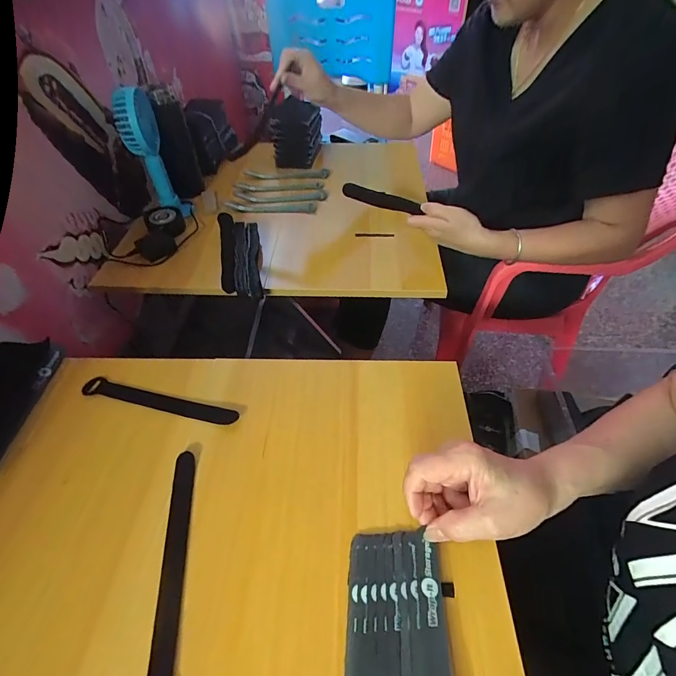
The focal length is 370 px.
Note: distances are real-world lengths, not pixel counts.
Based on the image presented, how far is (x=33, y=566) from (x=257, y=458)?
0.676 ft

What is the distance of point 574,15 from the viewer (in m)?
0.495

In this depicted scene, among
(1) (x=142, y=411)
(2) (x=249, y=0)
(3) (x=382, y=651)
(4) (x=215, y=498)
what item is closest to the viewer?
(3) (x=382, y=651)

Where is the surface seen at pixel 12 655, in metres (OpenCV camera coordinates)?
(-0.249, 0.242, 0.281)

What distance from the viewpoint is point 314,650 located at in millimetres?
275

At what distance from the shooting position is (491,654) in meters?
0.276

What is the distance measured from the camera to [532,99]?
1.806ft

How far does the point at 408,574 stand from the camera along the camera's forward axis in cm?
29.6

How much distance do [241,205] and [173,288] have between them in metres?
0.265

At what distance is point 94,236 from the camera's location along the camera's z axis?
0.647 metres

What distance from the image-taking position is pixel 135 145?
0.614 m

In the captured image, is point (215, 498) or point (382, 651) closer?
point (382, 651)

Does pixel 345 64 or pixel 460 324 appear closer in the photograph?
pixel 460 324

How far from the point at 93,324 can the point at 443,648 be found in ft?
2.204

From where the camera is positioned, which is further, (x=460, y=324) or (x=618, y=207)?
(x=460, y=324)

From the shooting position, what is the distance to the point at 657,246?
61.4 centimetres

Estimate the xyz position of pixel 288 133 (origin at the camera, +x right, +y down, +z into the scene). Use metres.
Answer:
(-0.109, -0.455, 0.819)

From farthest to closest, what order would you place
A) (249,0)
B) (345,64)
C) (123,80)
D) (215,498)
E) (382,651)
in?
1. (345,64)
2. (249,0)
3. (123,80)
4. (215,498)
5. (382,651)

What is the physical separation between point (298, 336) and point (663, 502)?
41.92 inches

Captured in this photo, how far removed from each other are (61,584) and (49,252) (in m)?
0.468

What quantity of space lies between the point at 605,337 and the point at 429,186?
147.2cm

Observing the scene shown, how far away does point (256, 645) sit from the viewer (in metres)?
0.274

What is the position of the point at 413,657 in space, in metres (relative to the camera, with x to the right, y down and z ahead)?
(0.054, 0.227, 0.263)
